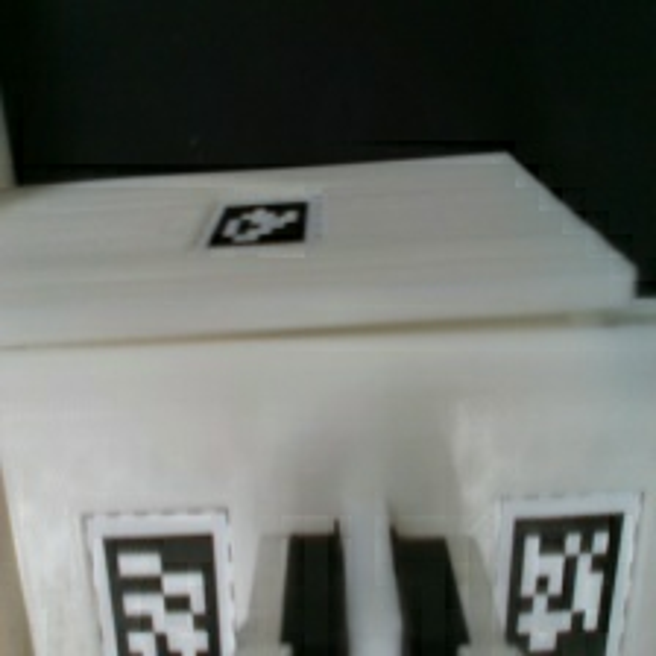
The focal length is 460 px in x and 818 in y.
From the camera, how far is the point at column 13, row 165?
128 mm.
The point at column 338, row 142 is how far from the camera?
125 mm.
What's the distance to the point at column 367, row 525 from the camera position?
111 mm.
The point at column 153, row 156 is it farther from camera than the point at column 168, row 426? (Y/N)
Y.
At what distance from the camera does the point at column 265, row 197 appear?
129 mm.
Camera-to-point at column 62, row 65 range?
123 mm.
